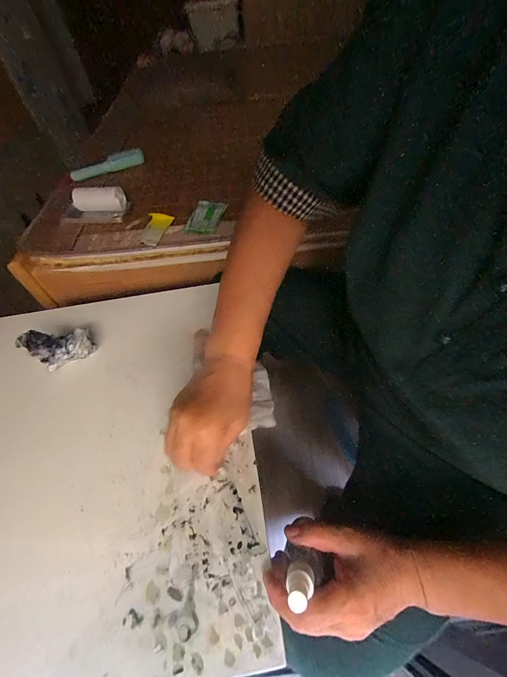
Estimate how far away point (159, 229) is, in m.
0.568
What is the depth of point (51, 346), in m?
0.365
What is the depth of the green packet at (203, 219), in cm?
61.1
